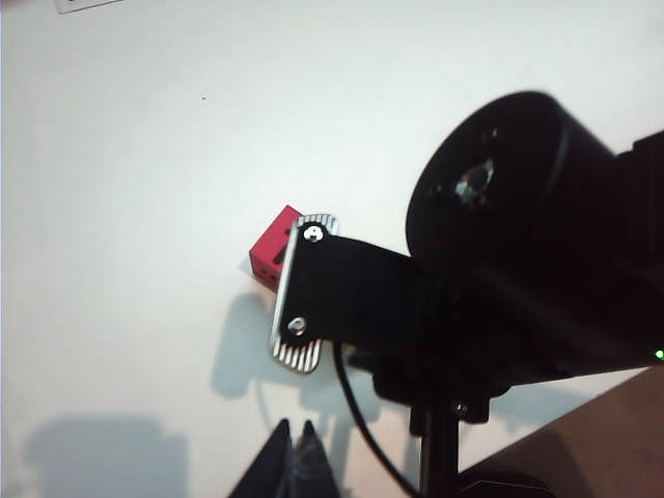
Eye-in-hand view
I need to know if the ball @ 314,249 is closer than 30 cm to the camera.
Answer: There isn't a ball in this view.
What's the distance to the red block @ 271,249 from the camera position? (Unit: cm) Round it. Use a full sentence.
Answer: The distance from the camera to the red block @ 271,249 comes out to 36 cm.
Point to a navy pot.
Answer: I can't see the navy pot here.
